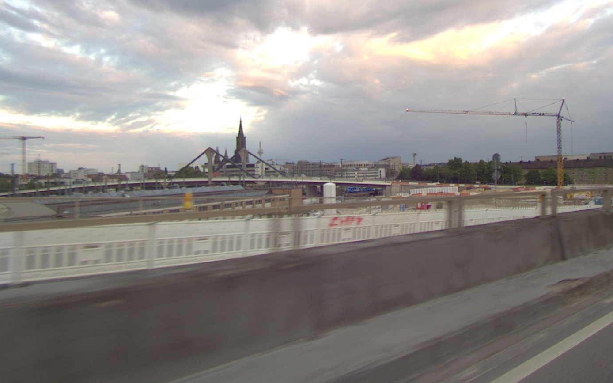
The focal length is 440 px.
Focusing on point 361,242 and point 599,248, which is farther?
point 361,242

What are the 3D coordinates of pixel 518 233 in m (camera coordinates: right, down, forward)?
(2.73, 0.52, 5.48)

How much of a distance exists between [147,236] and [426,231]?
9254 millimetres

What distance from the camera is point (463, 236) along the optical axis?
15551 mm

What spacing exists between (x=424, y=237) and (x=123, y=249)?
963cm

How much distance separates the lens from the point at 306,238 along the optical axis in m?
11.6

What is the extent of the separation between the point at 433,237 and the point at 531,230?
31.6ft

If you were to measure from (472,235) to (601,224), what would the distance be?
1016 centimetres

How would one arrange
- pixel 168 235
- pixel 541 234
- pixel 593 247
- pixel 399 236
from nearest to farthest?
1. pixel 541 234
2. pixel 593 247
3. pixel 168 235
4. pixel 399 236

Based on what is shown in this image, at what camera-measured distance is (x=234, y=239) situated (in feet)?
34.0

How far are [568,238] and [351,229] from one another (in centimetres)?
679

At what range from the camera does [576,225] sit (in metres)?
6.48

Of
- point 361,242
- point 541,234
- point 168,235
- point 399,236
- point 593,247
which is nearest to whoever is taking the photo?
point 541,234

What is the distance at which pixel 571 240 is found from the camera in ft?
20.7

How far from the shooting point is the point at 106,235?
8.60 meters

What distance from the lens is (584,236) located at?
659 cm

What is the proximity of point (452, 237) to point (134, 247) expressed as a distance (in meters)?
11.1

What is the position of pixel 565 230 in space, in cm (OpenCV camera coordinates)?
(386, 56, 629)

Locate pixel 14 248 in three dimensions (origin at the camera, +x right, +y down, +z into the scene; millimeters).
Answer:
(-4846, 897, 7765)

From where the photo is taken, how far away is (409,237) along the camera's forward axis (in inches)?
560

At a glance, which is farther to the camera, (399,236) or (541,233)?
(399,236)

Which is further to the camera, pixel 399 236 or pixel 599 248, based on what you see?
pixel 399 236

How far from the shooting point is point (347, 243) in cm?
1250
